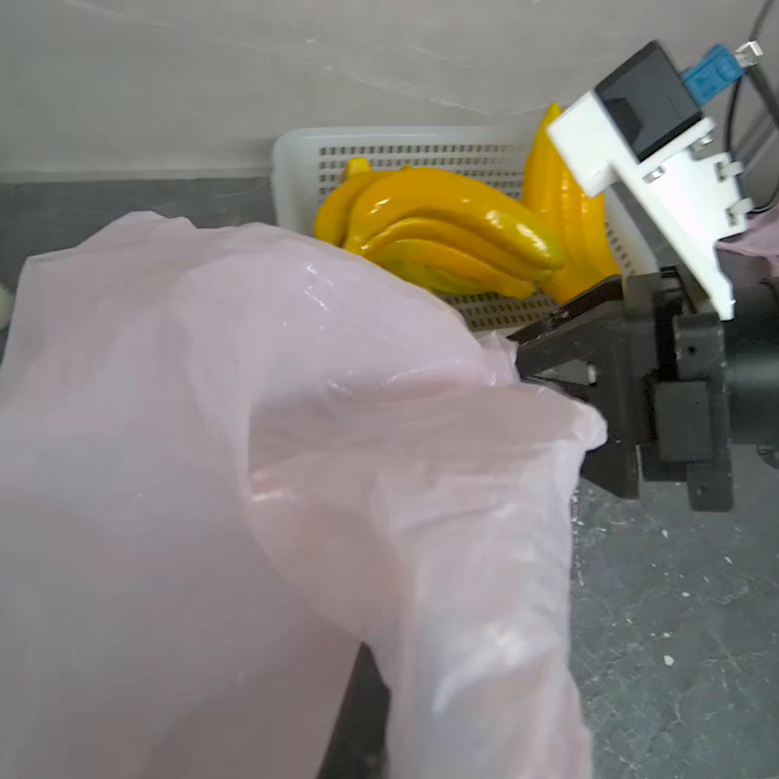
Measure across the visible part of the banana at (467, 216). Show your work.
Real size ~ 16.3 cm
Edges: (353, 205), (546, 224)
Size in pixels = sqrt((546 - 353)**2 + (224 - 205)**2) = 194 px
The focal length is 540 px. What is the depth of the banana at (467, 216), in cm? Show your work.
Depth = focal length * real size / size in pixels = 540 * 16.3 / 194 = 45.4 cm
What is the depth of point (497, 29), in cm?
63.2
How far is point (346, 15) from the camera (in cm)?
57.6
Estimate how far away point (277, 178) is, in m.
0.499
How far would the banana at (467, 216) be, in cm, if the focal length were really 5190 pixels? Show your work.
Depth = focal length * real size / size in pixels = 5190 * 16.3 / 194 = 436.1 cm
